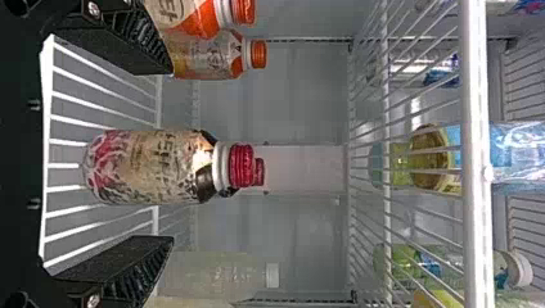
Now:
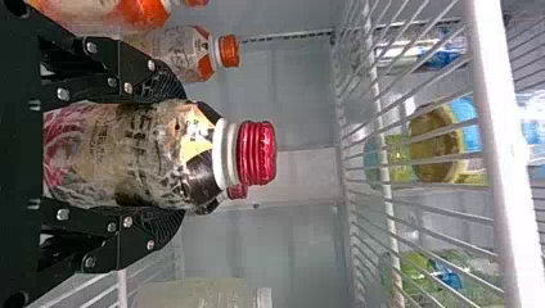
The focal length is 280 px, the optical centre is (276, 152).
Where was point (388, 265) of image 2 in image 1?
[381, 253]
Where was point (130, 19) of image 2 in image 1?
[189, 33]
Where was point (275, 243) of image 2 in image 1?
[281, 227]
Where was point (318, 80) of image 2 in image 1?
[333, 82]
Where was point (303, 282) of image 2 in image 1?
[303, 264]
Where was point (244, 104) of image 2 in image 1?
[263, 99]
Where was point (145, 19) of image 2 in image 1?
[202, 33]
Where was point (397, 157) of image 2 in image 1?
[398, 162]
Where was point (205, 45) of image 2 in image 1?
[238, 48]
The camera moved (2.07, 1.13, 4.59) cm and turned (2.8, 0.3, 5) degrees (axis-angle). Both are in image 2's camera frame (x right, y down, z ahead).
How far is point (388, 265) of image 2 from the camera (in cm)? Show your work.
Match in image 1: (381, 253)
Lens distortion: small
Corrected for the turn = (381, 253) rotated by (-2.8, -0.3, -5) degrees = (390, 259)
Shift in y = 259 - 265 = -6 px, too small to triangulate
Depth: about 29.2 cm
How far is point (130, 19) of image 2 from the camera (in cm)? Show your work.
Match in image 1: (189, 33)
Lens distortion: small
Corrected for the turn = (189, 33) rotated by (-2.8, -0.3, -5) degrees = (180, 57)
Shift in x = 180 - 130 = 50 px
Pixels from centre = 180 - 276 = -96 px
Depth = (focal length * move right - pixels from centre * move ahead) / shift = (280 * 2.07 - (-96) * 4.59) / 50 = (579.6 - (-440.64)) / 50 = 1020.24 / 50 = 20.4 cm
